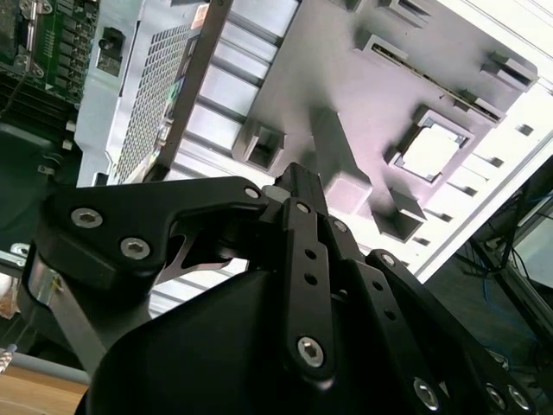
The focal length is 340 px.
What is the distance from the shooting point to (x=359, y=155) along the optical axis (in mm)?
351

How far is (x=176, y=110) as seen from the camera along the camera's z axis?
1.039 ft

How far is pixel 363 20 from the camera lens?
286mm

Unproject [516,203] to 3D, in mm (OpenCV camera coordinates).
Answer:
(852, -4, 1197)

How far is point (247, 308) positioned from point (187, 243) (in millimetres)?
33

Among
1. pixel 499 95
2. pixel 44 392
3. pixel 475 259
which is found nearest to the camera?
pixel 499 95

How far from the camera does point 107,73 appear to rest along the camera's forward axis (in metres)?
0.156

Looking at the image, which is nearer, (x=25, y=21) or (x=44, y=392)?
(x=25, y=21)

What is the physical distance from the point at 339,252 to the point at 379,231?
0.864 ft

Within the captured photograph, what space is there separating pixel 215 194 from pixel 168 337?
53mm

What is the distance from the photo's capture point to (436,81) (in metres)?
0.310

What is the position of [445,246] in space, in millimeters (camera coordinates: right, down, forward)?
(210, 52, 420)

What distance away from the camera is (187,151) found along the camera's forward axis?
14.16 inches

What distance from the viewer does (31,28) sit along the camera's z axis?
278mm

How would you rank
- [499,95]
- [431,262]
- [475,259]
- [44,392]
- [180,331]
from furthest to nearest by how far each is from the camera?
1. [475,259]
2. [44,392]
3. [431,262]
4. [499,95]
5. [180,331]

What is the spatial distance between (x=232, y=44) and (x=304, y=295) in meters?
0.281

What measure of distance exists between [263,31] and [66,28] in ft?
0.540

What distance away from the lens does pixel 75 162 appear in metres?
0.328

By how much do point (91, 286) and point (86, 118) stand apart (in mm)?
124

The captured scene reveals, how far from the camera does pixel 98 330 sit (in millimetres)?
67

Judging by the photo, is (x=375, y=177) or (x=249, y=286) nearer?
(x=249, y=286)

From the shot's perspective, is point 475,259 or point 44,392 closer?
point 44,392

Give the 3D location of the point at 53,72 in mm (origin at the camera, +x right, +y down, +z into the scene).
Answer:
(-197, -118, 300)
